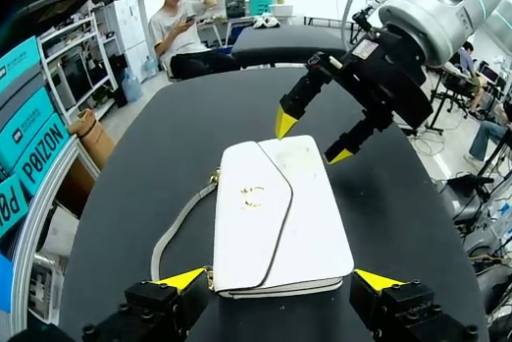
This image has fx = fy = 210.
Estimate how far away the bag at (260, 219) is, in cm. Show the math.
True span ≈ 13.4 cm
Endpoints: (215, 225), (338, 210)
Span in the image = √((338 - 215)² + (225 - 210)²) = 124 px
Depth = focal length · true span / span in the image = 210 · 13.4 / 124 = 22.7 cm
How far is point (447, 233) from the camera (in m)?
0.248
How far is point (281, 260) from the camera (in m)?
0.186
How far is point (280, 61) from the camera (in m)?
0.907
